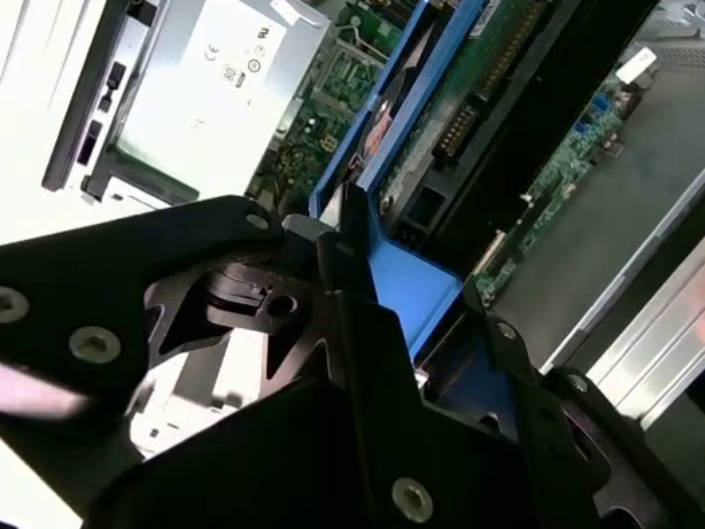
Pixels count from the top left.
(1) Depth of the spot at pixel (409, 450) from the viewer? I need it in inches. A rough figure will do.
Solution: 3 in
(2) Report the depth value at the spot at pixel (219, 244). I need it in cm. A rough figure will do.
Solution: 10 cm
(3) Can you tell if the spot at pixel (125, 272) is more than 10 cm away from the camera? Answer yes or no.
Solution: no
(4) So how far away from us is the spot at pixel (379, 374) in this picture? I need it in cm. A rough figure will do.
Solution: 8 cm
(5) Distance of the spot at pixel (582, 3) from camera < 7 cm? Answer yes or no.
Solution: no
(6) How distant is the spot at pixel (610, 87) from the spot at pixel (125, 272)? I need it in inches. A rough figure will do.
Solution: 18 in
